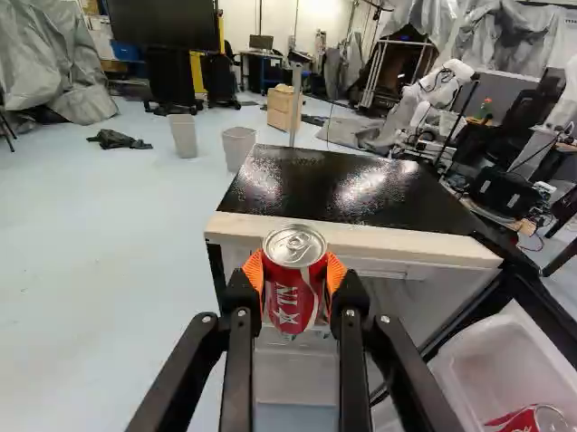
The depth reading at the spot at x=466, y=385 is twelve inches.
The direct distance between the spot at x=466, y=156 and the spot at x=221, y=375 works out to one hundred twenty-four inches.
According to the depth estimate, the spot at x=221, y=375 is thirty-two inches from the camera.
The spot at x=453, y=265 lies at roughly twelve inches from the camera.
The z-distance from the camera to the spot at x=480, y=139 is eighty-eight inches.
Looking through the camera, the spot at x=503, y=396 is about eleven inches away.
